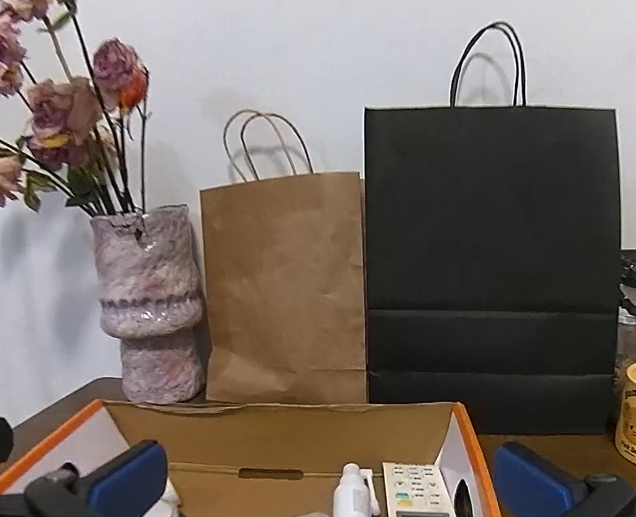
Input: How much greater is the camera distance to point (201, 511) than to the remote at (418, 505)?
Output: 5.2 cm
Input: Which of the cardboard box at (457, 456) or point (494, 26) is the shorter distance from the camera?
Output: The cardboard box at (457, 456)
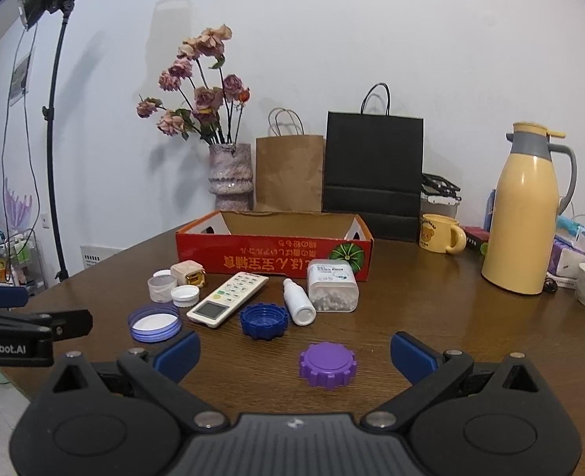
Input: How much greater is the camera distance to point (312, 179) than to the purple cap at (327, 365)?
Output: 56.8 cm
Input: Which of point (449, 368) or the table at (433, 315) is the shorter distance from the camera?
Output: Point (449, 368)
